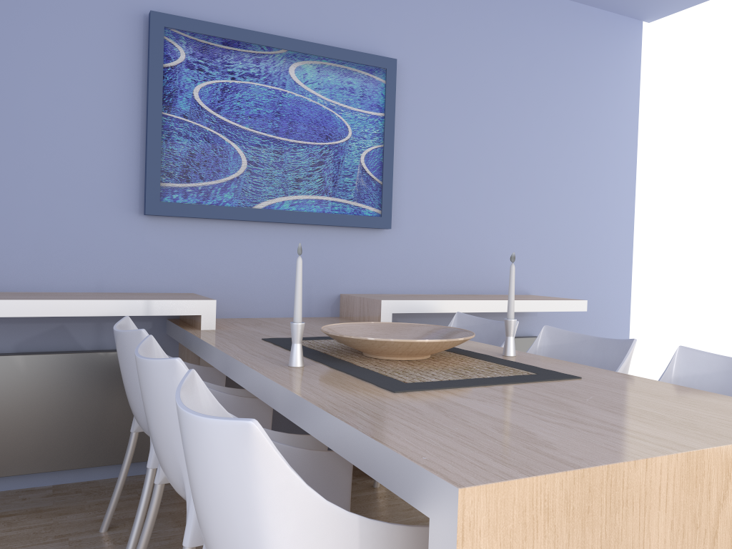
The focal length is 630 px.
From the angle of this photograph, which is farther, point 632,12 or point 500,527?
point 632,12

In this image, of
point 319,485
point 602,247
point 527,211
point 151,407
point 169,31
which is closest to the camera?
point 319,485

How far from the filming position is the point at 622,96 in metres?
4.22

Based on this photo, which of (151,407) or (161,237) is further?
(161,237)

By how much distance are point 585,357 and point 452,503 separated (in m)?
1.62

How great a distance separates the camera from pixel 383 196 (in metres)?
3.36

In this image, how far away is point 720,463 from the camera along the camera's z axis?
1113mm

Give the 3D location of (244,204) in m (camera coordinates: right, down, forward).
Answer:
(-0.58, -0.33, 3.03)

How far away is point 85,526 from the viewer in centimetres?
235

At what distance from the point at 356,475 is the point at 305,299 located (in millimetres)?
898

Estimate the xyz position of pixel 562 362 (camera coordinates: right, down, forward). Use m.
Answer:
(0.62, 0.28, 2.01)

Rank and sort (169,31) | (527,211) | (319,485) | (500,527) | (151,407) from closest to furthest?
(500,527), (319,485), (151,407), (169,31), (527,211)

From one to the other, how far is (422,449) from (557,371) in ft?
3.06

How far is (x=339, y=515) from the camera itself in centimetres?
96

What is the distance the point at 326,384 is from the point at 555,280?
2.80m

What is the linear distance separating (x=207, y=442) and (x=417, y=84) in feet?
9.53

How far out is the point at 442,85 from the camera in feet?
11.8

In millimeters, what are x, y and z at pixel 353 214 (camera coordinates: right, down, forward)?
(-65, -313, 3285)

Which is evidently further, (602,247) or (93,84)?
(602,247)

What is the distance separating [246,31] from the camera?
300 centimetres

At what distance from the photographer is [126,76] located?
2.83 metres

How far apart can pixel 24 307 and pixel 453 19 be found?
268 cm

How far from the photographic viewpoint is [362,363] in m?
1.86
